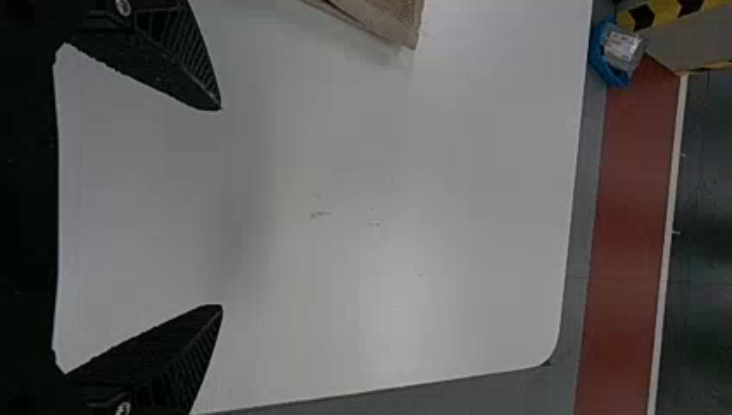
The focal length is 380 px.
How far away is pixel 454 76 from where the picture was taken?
13.64 inches

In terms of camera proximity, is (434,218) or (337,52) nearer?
(337,52)

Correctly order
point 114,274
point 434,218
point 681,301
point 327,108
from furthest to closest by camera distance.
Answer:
1. point 681,301
2. point 434,218
3. point 327,108
4. point 114,274

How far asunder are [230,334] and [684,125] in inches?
127.17

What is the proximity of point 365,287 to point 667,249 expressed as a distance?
9.449 ft

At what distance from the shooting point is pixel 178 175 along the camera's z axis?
0.232 m

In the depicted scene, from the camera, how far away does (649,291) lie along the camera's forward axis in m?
2.315

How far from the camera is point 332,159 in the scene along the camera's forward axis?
0.286 meters

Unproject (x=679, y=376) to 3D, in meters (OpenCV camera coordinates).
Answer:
(2.115, 1.169, 2.556)

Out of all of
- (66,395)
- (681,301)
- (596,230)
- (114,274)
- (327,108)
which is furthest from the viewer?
(681,301)

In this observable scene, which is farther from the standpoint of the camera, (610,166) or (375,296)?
(610,166)

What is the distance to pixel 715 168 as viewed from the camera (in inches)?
110.40

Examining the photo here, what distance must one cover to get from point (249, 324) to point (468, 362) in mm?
225

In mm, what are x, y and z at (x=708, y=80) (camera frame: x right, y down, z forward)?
(2435, -906, 2689)

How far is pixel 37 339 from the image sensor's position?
0.304 ft

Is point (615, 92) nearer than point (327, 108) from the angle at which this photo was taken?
No

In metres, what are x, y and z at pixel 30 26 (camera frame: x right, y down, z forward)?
(-0.081, -0.043, 0.089)

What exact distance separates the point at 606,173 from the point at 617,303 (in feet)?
2.455

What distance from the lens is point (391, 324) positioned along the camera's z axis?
320 millimetres

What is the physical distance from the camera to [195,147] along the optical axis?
0.774ft

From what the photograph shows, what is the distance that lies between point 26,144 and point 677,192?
10.498 feet

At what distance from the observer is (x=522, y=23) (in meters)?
0.391

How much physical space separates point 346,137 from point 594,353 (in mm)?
2297
